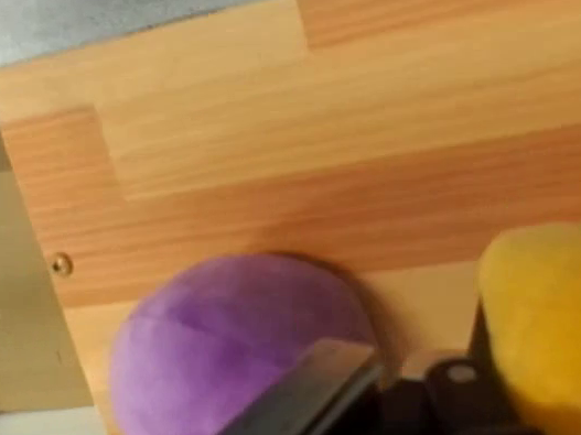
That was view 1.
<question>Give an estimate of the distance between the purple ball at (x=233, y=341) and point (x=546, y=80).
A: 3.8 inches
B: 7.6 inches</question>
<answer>A</answer>
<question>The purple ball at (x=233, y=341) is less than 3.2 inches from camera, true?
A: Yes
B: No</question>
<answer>B</answer>
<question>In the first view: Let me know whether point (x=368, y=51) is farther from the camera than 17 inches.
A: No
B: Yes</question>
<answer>A</answer>
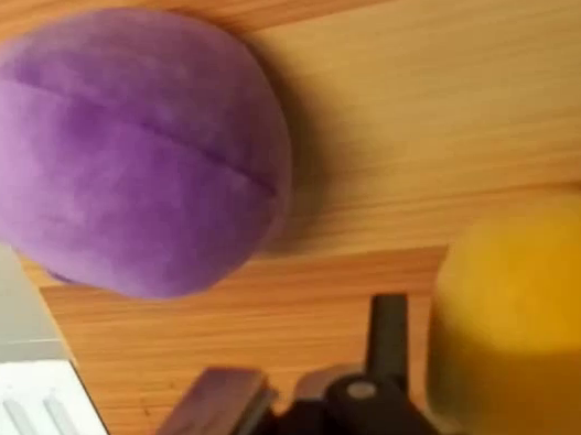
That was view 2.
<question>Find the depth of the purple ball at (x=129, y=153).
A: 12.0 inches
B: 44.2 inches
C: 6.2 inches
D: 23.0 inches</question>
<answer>C</answer>
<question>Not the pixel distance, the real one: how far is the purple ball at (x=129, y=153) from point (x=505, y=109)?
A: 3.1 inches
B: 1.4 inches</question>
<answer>A</answer>
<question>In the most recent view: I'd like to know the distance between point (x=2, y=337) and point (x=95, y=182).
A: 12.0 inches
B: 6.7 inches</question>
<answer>B</answer>
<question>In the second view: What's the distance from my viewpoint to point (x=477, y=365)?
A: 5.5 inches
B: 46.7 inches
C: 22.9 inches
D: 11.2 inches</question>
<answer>A</answer>
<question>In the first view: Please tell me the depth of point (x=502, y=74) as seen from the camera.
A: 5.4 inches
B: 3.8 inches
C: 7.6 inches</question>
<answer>C</answer>
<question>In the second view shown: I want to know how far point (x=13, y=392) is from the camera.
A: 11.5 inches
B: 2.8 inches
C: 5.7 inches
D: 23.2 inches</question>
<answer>A</answer>
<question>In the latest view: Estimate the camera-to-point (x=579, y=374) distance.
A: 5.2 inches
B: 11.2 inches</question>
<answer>A</answer>
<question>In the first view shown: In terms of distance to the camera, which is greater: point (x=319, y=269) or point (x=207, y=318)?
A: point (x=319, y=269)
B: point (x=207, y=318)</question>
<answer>A</answer>
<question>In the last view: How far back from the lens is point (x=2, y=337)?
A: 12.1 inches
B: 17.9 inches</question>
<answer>A</answer>
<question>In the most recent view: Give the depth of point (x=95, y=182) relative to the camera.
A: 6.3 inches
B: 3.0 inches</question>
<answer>A</answer>
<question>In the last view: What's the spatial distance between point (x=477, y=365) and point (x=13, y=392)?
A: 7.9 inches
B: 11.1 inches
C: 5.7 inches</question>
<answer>A</answer>
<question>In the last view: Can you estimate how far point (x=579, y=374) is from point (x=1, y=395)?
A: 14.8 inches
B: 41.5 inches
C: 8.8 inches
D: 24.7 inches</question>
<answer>C</answer>
